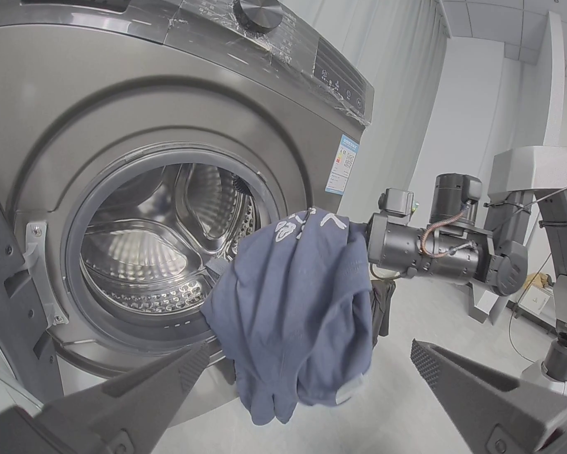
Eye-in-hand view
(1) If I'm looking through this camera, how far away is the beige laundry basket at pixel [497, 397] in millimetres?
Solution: I'd need a view that shows the beige laundry basket, and this one doesn't.
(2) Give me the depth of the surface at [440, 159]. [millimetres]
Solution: The surface at [440, 159] sits about 1922 mm away.
